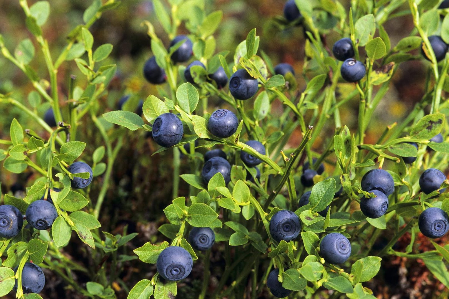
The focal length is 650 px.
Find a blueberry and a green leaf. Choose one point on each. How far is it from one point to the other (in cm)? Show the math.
Blueberry: at (174, 263), depth ≈ 15.3 cm
Green leaf: at (125, 119), depth ≈ 16.2 cm
Offset across the image ≈ 3.7 cm
Depth offset = 16.2 - 15.3 = 0.9 cm
Distance = sqrt(offset across the image^2 + depth offset^2) = sqrt(3.7^2 + 0.9^2) = 3.8 cm
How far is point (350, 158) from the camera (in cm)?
16.6
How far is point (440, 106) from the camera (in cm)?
19.3
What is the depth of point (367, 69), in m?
0.183
